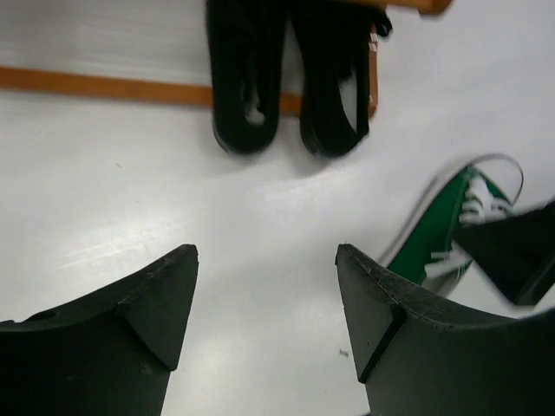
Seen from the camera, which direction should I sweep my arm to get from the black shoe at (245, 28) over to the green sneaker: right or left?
right
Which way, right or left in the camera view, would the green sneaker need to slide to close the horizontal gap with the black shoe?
left
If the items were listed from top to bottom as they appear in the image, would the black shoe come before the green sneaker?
yes
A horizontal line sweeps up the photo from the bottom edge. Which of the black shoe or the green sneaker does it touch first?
the green sneaker
